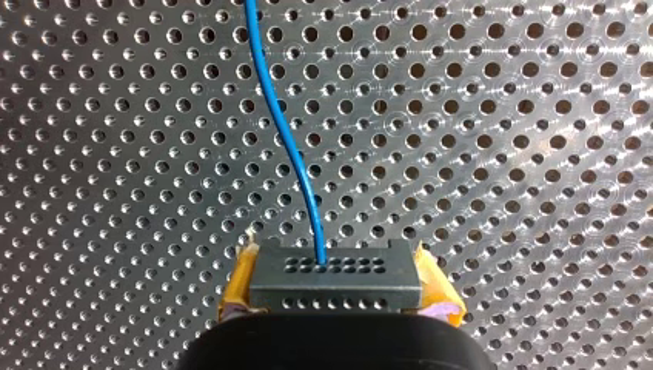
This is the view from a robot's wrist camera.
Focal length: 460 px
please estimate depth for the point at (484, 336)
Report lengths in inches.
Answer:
12.4 in
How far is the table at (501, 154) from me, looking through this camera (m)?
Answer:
0.275 m
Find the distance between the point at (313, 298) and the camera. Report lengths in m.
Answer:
0.118 m
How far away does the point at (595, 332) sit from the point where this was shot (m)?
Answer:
0.304 m
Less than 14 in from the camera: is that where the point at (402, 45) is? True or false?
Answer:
true
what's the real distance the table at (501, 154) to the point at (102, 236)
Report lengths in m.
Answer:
0.273 m
